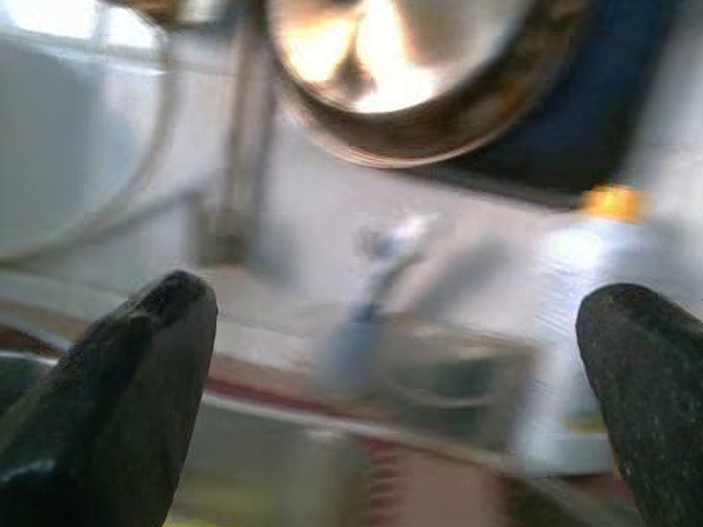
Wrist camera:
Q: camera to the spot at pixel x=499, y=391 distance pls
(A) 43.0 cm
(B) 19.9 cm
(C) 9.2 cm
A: A
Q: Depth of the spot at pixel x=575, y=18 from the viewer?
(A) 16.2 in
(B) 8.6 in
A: A
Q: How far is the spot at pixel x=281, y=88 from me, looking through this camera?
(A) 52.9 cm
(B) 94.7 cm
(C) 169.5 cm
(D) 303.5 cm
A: A
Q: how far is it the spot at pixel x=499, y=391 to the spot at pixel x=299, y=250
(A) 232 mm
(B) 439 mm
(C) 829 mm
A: A
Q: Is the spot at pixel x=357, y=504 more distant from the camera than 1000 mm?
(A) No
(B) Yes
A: A
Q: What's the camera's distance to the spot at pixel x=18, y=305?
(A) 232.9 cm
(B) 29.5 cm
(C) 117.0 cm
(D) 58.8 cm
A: D
